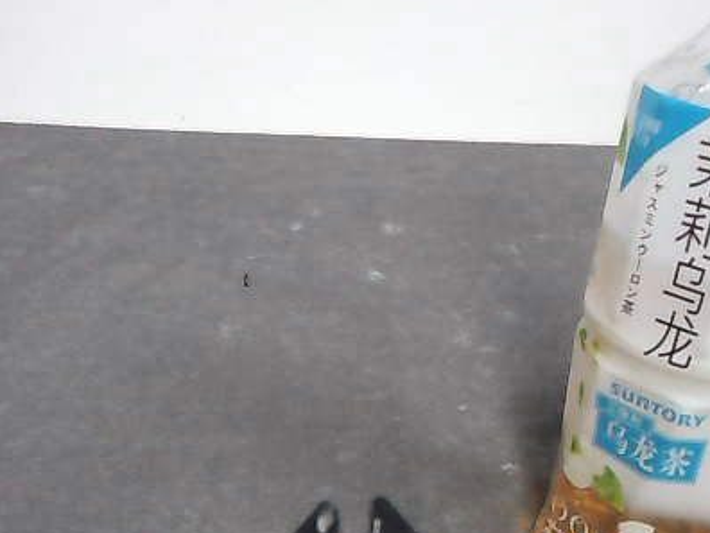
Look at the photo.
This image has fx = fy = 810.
[request] Give me the depth of point x=420, y=51. Report lengths in cm. Just the number.
[reply] 69.0
[request] Could you work out the distance between point x=413, y=393 and point x=355, y=131 (cm)? Just the number.
[reply] 38.4
[request] What's the camera's distance to point x=510, y=350 (cm)? Just the number.
[reply] 41.5
[request] From where the camera sits, does point x=18, y=207 lie nearer than point x=355, y=131?
[reply] yes
[request] How far away from the viewer does point x=438, y=115 sit (cm)? Just the number.
[reply] 71.5
[request] How far does the camera sit from point x=88, y=45 (cm)? Just the number.
[reply] 67.9
[request] depth from camera for point x=413, y=393
Report lengths in cm. Just the number.
[reply] 37.8
